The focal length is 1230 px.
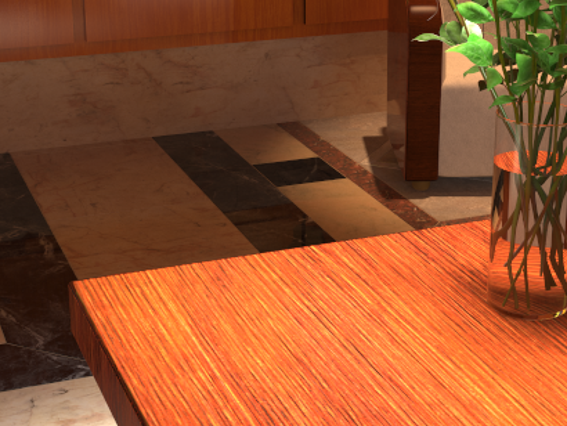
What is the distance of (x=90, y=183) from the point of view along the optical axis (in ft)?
12.9

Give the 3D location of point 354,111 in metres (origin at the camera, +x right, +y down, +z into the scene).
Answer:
(0.27, -0.39, 4.64)

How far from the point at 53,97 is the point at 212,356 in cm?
274

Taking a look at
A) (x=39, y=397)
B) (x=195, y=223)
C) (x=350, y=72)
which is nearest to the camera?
(x=39, y=397)

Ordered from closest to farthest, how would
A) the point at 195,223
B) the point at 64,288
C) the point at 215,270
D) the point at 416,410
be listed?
1. the point at 416,410
2. the point at 215,270
3. the point at 64,288
4. the point at 195,223

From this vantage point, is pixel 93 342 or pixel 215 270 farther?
pixel 215 270

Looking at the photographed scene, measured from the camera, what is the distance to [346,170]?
158 inches

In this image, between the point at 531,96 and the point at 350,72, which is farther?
the point at 350,72

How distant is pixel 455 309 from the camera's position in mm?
1760

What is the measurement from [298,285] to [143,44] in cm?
256

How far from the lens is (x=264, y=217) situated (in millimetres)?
3619

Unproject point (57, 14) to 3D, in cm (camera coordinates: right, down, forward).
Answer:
(-76, -66, 409)

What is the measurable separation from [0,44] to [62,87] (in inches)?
10.6

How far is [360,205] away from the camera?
372 centimetres

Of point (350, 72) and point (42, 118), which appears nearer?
point (42, 118)

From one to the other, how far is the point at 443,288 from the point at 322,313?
200 mm

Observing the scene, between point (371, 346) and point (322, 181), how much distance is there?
7.50 ft

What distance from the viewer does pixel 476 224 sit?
6.81 ft

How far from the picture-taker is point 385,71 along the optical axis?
4.64 meters

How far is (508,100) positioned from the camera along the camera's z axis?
158 centimetres

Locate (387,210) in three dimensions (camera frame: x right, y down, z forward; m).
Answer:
(0.31, -0.01, 3.67)

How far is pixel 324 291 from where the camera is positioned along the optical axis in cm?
182

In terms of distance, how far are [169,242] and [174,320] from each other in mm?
1716
